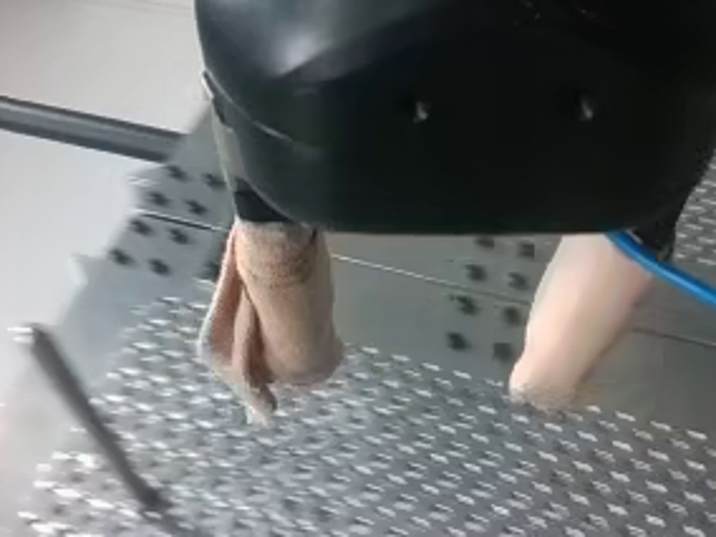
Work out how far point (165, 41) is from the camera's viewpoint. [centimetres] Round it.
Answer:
I'd say 188 centimetres.
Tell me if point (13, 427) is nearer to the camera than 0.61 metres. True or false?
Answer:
True
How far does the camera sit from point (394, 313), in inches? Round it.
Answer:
20 inches from the camera.
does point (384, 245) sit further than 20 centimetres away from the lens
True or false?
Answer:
True
